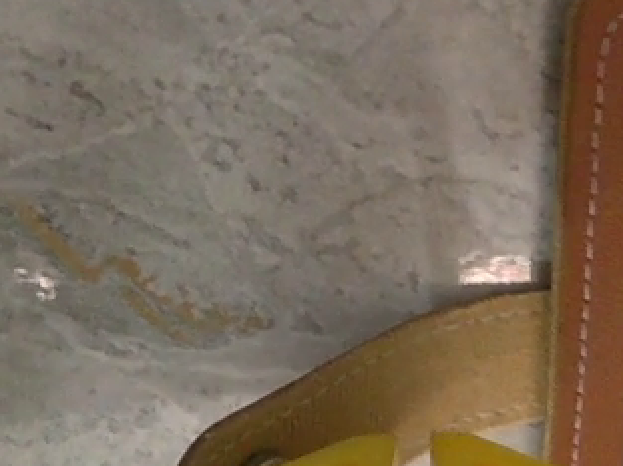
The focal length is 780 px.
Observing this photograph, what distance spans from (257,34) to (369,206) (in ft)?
0.08

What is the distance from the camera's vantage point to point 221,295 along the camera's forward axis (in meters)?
0.10

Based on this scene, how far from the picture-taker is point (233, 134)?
0.09 m

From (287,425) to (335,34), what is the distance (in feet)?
0.17

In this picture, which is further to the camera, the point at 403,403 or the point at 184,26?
the point at 403,403

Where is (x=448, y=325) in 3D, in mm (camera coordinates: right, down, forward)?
(19, 12, 105)

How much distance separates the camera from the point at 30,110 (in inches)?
3.55

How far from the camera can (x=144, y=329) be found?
103 millimetres

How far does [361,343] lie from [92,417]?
3.6 cm

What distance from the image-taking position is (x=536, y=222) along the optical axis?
101 millimetres

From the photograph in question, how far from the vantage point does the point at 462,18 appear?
89 millimetres

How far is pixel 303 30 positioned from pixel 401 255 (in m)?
0.03

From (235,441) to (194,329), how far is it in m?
0.02

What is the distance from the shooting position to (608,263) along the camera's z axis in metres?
0.10

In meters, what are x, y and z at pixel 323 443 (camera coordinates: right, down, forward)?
(0.002, 0.029, 0.110)

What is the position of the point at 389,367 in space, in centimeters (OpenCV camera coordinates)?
(1.1, 1.8, 10.6)

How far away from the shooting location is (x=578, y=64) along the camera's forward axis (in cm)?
8.7

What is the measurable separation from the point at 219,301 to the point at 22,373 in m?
0.03

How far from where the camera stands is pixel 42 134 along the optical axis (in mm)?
91
